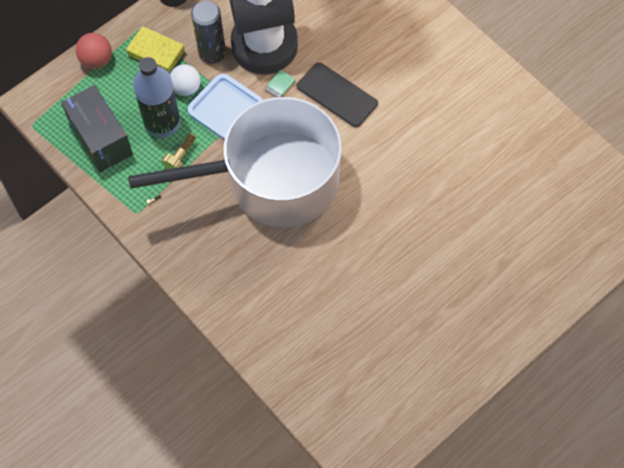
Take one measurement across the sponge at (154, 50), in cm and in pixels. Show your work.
Actual size ≈ 9.7 cm
Endpoints: (132, 40), (179, 61)
Size in the image = √((179 - 132)² + (61 - 40)²) = 51 px
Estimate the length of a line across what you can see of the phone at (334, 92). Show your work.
Actual size ≈ 14.5 cm
Endpoints: (306, 74), (369, 115)
Size in the image = √((369 - 306)² + (115 - 74)²) = 75 px
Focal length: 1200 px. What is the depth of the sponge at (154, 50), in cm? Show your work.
Distance = focal length × actual size / size in the image = 1200 × 9.7 / 51 = 228.2 cm
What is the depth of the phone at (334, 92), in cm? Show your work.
Distance = focal length × actual size / size in the image = 1200 × 14.5 / 75 = 232.0 cm
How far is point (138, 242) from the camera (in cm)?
211.1
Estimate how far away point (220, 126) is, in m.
2.204
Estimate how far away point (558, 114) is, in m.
2.207
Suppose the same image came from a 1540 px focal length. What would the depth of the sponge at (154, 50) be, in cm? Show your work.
Distance = focal length × actual size / size in the image = 1540 × 9.7 / 51 = 292.9 cm
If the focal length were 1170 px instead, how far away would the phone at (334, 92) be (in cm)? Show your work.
Distance = focal length × actual size / size in the image = 1170 × 14.5 / 75 = 226.2 cm
